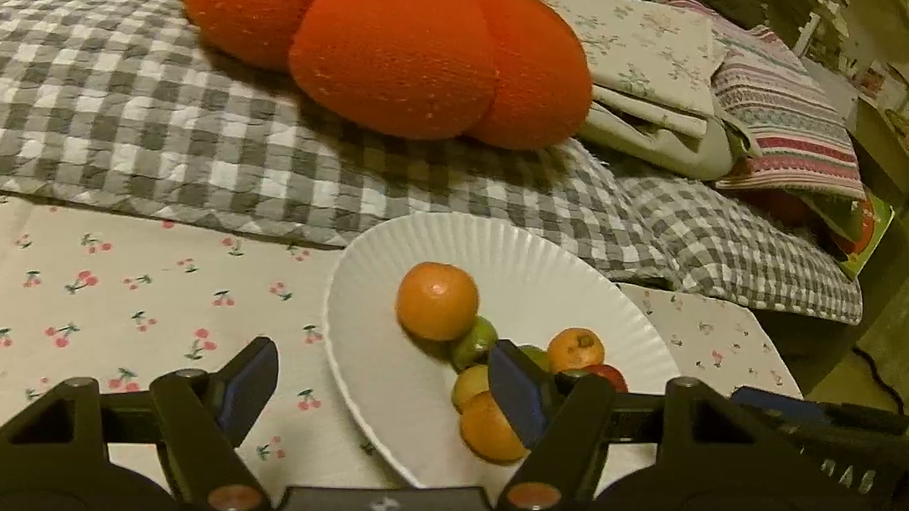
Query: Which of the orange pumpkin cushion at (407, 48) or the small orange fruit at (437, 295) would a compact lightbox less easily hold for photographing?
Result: the orange pumpkin cushion
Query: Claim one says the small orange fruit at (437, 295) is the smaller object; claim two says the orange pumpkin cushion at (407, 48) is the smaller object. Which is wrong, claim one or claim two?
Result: claim two
